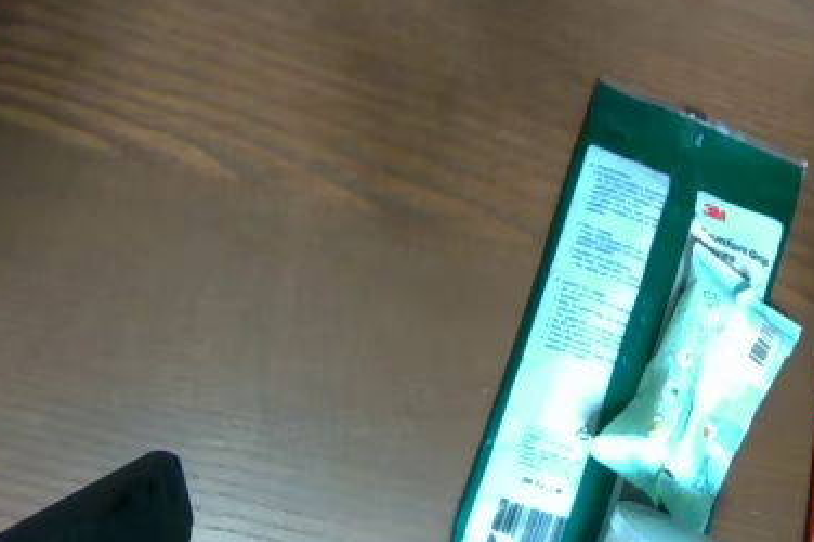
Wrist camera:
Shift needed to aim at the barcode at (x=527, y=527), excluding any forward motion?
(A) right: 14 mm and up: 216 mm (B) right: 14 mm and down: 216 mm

B

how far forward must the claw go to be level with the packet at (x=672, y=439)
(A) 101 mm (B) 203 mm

B

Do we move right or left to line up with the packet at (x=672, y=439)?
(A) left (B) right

B

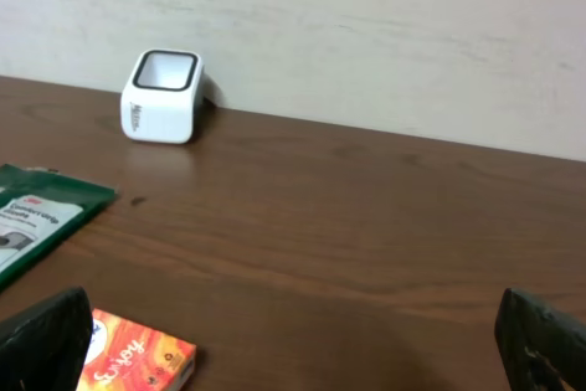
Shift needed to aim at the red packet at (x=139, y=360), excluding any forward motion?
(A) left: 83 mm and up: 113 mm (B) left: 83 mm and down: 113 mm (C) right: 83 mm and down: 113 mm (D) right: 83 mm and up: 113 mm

B

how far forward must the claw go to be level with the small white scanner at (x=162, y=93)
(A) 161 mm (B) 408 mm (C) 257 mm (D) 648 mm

B

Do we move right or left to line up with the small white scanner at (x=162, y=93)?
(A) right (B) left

B

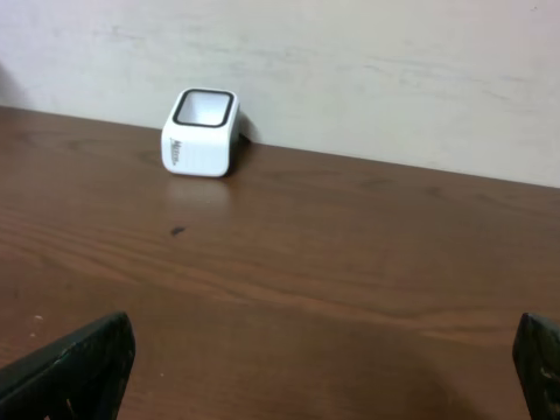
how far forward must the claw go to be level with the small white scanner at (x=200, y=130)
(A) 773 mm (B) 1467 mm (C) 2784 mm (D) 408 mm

D

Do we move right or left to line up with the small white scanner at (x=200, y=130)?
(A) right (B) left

B

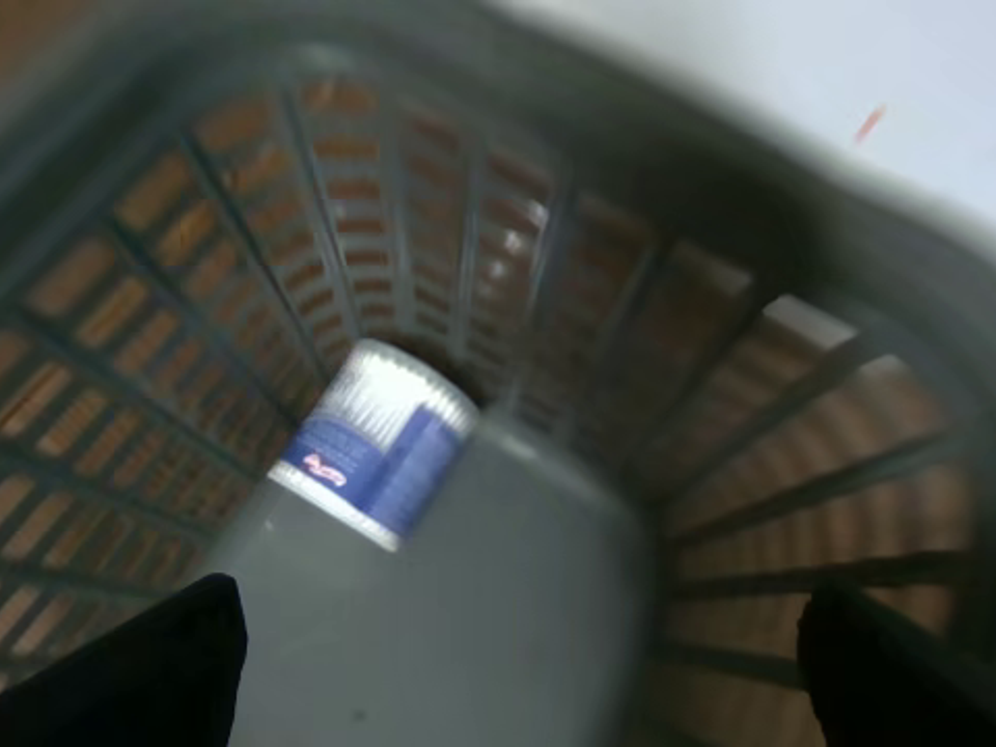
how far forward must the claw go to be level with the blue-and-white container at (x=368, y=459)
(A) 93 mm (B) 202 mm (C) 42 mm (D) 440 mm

B

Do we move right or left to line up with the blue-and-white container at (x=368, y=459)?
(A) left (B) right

A

